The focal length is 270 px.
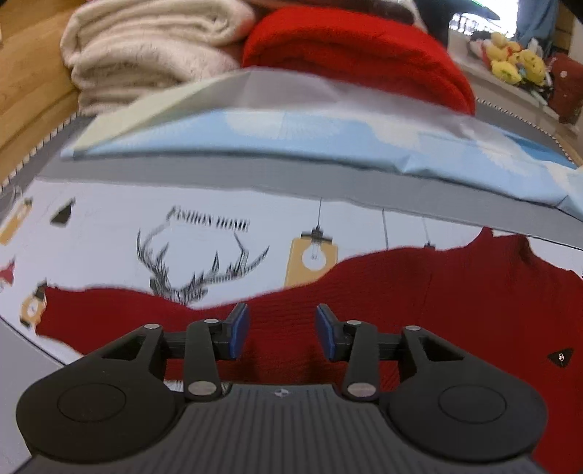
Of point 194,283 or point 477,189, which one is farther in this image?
point 477,189

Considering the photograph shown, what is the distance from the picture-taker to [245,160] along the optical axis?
0.45 metres

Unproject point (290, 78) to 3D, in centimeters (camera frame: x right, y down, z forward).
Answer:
(1.2, -34.0, 48.2)

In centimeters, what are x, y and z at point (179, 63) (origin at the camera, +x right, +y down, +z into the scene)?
(-23.3, -40.4, 47.3)

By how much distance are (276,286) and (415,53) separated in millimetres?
524

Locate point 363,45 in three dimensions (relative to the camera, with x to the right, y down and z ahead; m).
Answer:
(0.157, -0.394, 0.412)

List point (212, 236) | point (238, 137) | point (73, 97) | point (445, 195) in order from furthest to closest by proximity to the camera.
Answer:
1. point (73, 97)
2. point (238, 137)
3. point (445, 195)
4. point (212, 236)

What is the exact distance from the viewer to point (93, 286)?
0.29 m

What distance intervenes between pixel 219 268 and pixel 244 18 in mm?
572

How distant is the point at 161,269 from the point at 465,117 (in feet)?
2.31

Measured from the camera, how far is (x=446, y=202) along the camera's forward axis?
402 mm

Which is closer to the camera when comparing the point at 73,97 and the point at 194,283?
the point at 194,283

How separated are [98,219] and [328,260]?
36.4cm

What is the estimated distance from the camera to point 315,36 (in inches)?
16.36

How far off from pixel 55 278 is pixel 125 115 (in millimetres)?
406

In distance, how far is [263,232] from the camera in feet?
1.15

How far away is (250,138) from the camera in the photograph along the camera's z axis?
1.537 feet

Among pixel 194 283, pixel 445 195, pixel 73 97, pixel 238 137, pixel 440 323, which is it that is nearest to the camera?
pixel 440 323

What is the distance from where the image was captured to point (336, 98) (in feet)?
1.71

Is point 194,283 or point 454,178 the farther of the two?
point 454,178

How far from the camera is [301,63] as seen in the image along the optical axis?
1.553 feet

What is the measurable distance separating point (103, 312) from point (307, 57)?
0.56 metres

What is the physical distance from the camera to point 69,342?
0.23m
